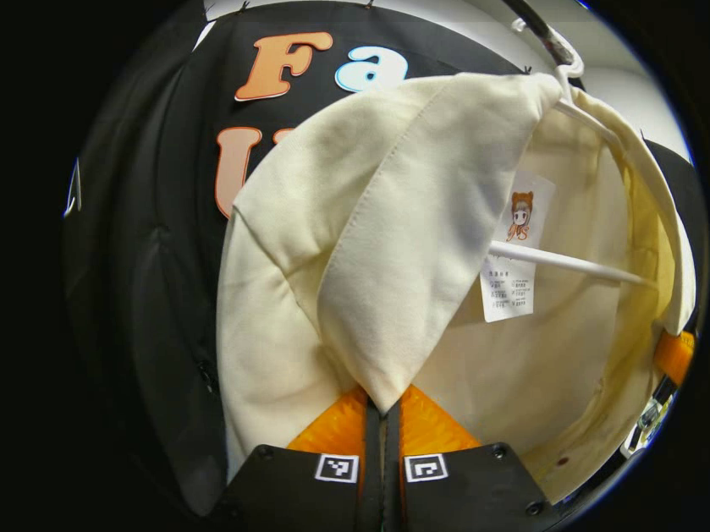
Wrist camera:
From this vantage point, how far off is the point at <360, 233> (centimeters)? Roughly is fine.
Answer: It's roughly 9 cm from the lens.
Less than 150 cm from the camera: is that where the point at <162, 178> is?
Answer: Yes
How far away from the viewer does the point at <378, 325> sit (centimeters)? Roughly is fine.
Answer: Roughly 9 cm.
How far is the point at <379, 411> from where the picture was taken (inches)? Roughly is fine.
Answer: About 4 in.
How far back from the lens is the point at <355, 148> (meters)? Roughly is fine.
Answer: Depth: 0.10 m.
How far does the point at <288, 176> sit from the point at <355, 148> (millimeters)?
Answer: ~31 mm
